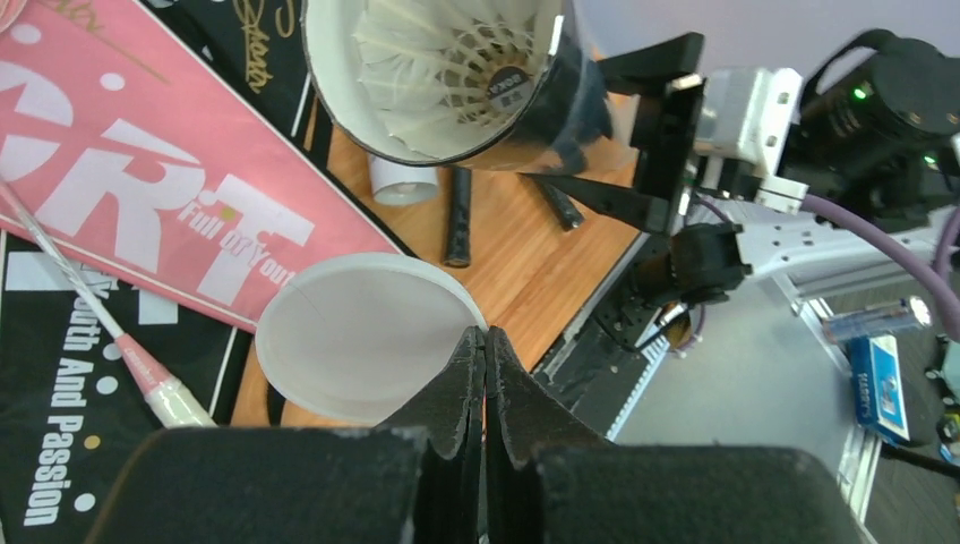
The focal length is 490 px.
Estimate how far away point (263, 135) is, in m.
0.437
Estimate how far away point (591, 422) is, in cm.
55.8
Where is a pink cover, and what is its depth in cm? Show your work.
Pixel: (168, 187)
Opposite edges: (87, 262), (239, 99)
Span in pixels = sqrt((239 - 87)^2 + (262 - 99)^2) = 223 px
Real span: about 18.1 cm
Distance = focal length * real span / span in pixels = 490 * 18.1 / 223 = 39.8 cm
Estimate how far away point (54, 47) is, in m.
0.378
